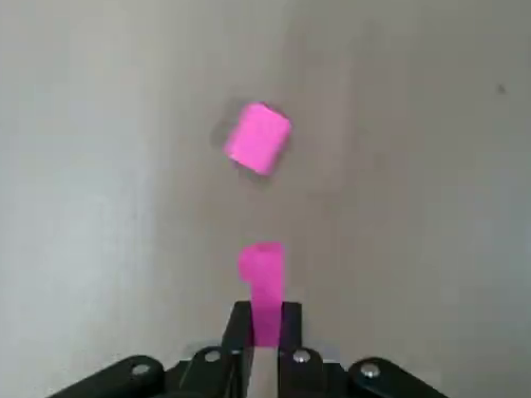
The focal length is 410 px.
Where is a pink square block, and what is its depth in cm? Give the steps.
Position in the image: (258, 138)
Edge pixels: (244, 165), (271, 110)
Size in pixels = sqrt((271 - 244)^2 + (165 - 110)^2) = 61 px
Actual size: about 3.3 cm
Distance from the camera = focal length * actual size / size in pixels = 410 * 3.3 / 61 = 22.2 cm
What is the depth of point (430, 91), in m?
0.232
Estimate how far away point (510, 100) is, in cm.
23.5
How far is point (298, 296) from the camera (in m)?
0.248
